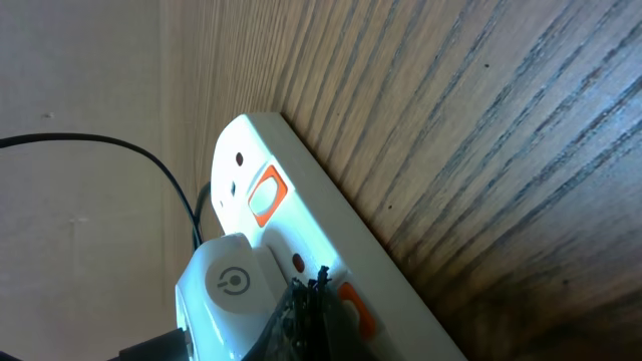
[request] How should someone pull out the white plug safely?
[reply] Grip the plug's body firmly and pull it straight out, rather than tugging on a cord.
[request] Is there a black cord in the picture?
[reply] Yes, there is.
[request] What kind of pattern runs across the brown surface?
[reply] It has dark, streaky wood-grain lines running across it.
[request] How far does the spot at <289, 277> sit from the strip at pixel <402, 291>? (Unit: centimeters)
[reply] about 3.9 cm
